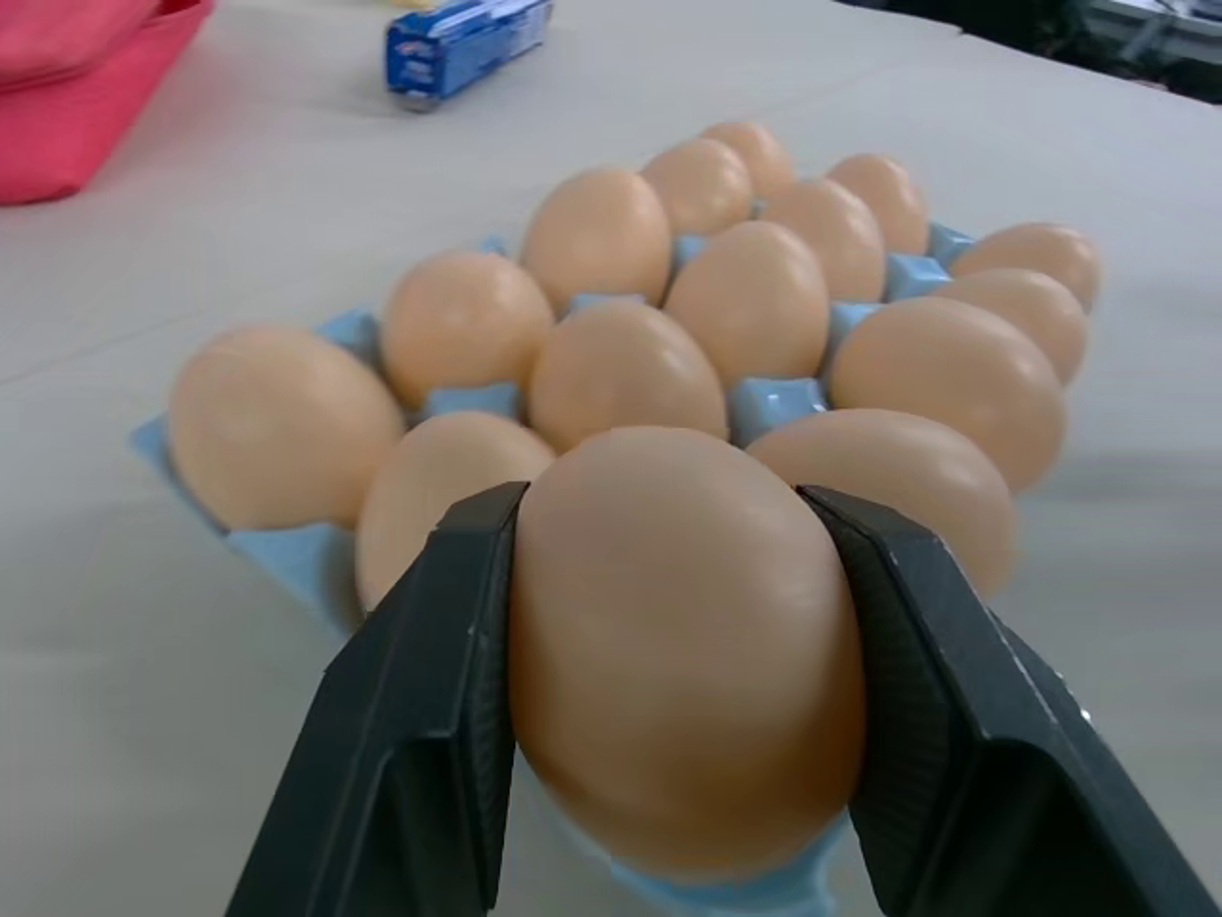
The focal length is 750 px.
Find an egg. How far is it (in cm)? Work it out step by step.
Position in the image: (281, 425)
Endpoints: (224, 526), (324, 341)
Apparent span = √((324 - 224)² + (526 - 341)²) = 210 px
Actual span ≈ 3.8 cm
Depth = focal length · actual span / apparent span = 750 · 3.8 / 210 = 13.6 cm
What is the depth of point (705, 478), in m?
0.08
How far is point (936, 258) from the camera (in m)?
0.24
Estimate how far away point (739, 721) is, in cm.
7.0
